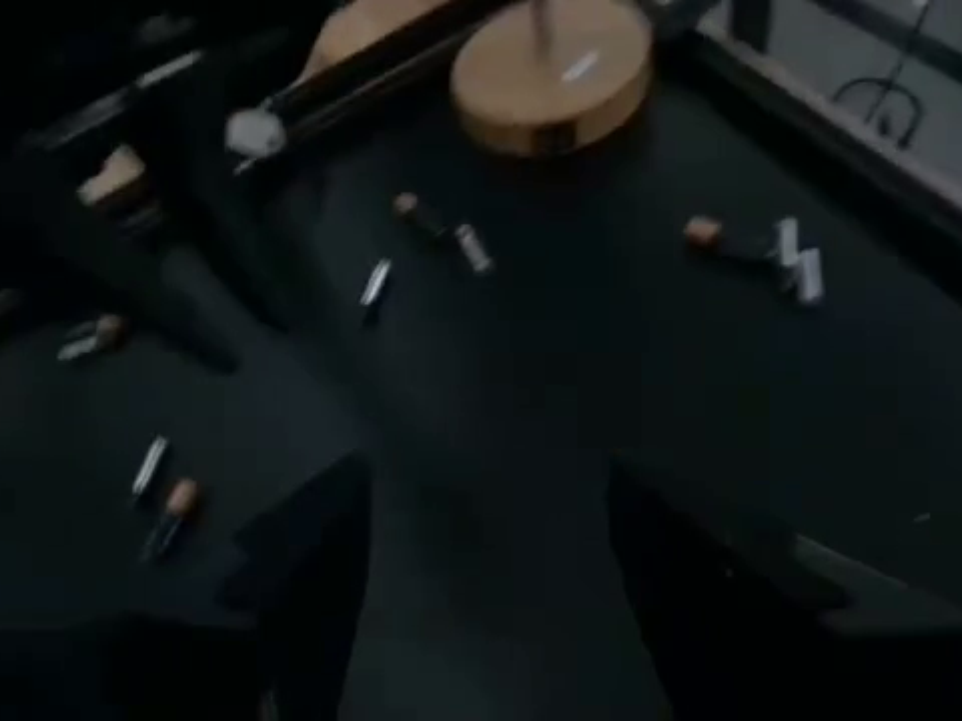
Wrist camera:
distance, fingertips to the black-and-copper Duracell battery at (x=183, y=501) = 32.7 centimeters
